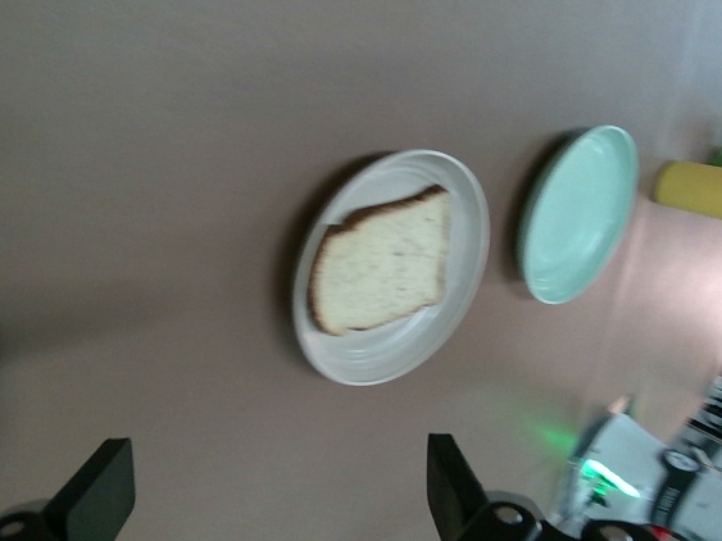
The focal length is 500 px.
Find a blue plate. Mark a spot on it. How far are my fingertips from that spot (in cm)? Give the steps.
Where the fingertips would meet: at (284, 447), depth ≈ 16.4 cm
Blue plate: at (581, 201), depth ≈ 55.7 cm
Ahead = object depth - fingertip depth = 55.7 - 16.4 = 39.3 cm
Right of the fingertips ≈ 31.0 cm
Down from the fingertips ≈ -12.7 cm
Distance = √(ahead² + right² + down²) = √(39.3² + 31.0² + (-12.7)²) = 51.6 cm
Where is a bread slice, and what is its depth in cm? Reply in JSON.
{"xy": [378, 266], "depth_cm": 38.6}
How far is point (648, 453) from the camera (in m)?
0.799
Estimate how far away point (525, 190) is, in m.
0.495
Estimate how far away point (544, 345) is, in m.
0.637
